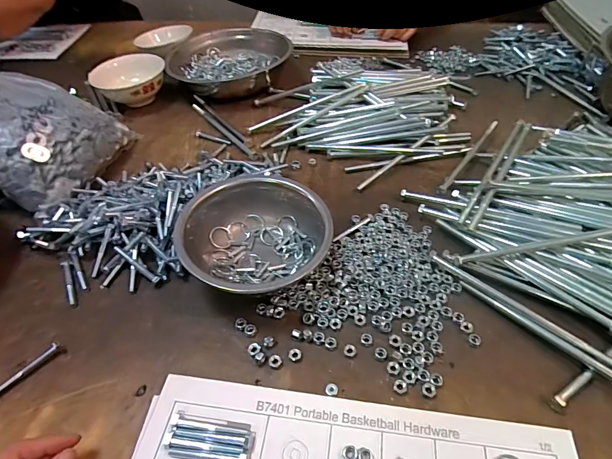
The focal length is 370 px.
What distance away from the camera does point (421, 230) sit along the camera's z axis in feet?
1.64

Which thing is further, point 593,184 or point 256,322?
point 593,184

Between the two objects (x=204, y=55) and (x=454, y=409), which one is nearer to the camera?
(x=454, y=409)

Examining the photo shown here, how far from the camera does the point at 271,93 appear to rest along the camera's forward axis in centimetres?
79.6

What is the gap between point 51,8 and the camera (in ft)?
3.57

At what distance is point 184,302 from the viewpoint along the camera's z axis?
0.45 metres

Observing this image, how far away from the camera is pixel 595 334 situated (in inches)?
15.04

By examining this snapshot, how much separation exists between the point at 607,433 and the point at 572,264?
0.583ft

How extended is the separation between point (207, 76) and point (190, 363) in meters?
0.64

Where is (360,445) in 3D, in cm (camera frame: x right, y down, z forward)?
(4.9, 19.2, 32.5)

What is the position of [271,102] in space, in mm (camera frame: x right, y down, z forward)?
(-71, -262, 758)

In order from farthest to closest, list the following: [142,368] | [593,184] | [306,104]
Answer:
1. [306,104]
2. [593,184]
3. [142,368]

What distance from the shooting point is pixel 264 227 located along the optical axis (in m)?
0.51

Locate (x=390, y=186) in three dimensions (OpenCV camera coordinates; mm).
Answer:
(134, -68, 574)

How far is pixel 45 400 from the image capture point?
14.95 inches

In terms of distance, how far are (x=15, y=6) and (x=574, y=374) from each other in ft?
4.64

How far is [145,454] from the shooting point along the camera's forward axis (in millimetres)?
330

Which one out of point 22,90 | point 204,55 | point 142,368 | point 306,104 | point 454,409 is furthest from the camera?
point 204,55

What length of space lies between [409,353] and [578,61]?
817 millimetres

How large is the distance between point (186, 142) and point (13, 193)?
0.27 meters

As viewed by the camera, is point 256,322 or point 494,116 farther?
point 494,116

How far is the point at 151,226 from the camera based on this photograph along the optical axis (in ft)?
1.67

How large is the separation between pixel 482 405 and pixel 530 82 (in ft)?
2.32
